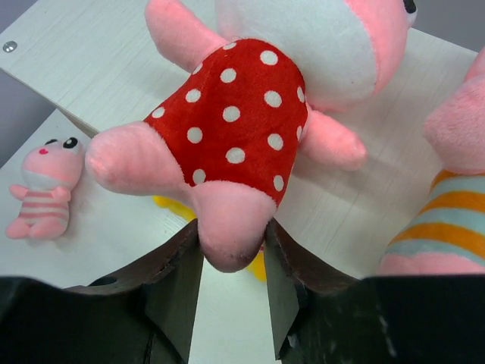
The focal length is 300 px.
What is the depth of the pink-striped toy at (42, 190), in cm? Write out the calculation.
Actual span ~ 18.1 cm
Opposite edges: (30, 237), (56, 139)
Span in pixels = sqrt((56 - 30)**2 + (237 - 139)**2) = 101 px
Depth = focal length * actual span / span in pixels = 300 * 18.1 / 101 = 53.8 cm
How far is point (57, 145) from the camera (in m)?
0.534
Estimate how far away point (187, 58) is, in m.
0.146
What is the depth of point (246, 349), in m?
0.464
